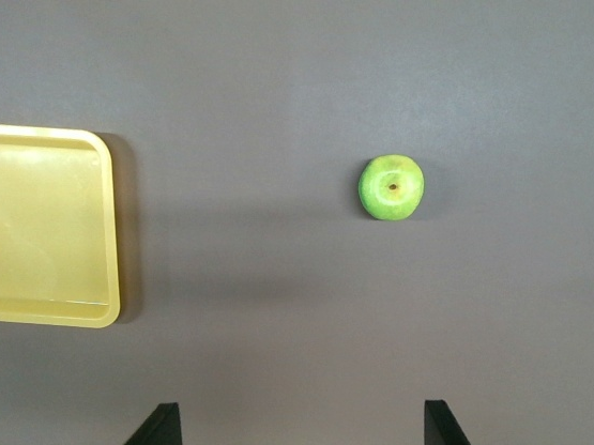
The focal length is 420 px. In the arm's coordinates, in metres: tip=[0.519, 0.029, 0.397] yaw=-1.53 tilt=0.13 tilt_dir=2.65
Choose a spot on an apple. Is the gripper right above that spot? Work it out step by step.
Apple: pixel (392, 187)
Spot straight below the gripper: (338, 235)
Offset right in the picture ≈ 0.064 m
Offset up in the picture ≈ 0.066 m
Picture right, in the arm's axes = (cos(yaw), sin(yaw)) = (cos(-1.53), sin(-1.53)) = (0.041, -0.999)
Picture up, in the arm's axes = (-sin(yaw), cos(yaw)) = (0.999, 0.041)
Move = offset right · picture right + offset up · picture up = 0.064 · (0.041, -0.999) + 0.066 · (0.999, 0.041) = (0.069, -0.061) m
Target = tip + move = (0.519, 0.029) + (0.069, -0.061) = (0.588, -0.032) m
Distance to move = √(0.069² + (-0.061)²) = 0.092 m
Lined up (within 0.02 m)? 0.092 ≥ 0.02, so no
